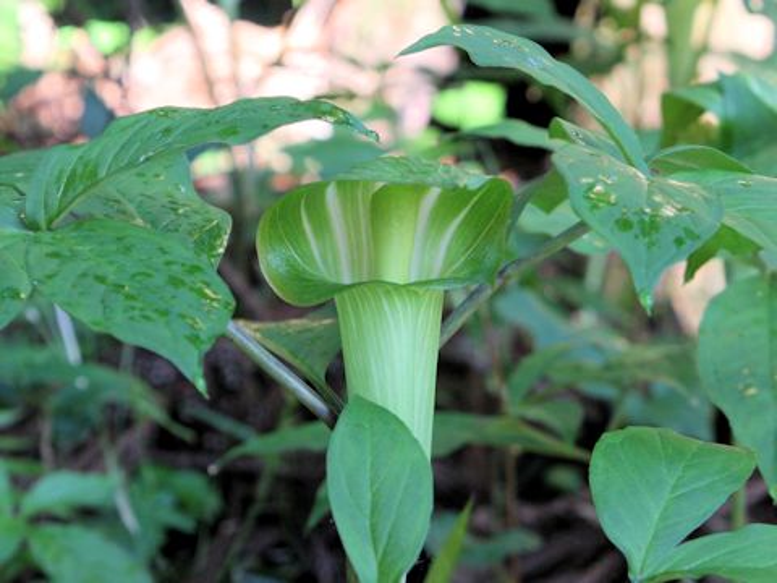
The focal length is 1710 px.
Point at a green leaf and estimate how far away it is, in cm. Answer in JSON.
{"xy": [152, 149], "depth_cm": 49.5}
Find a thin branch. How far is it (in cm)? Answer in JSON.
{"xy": [507, 277], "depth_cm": 52.9}
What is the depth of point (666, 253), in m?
0.450
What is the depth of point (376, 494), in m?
0.498
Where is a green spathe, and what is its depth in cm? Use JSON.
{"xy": [384, 272], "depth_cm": 53.1}
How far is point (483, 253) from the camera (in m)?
0.504
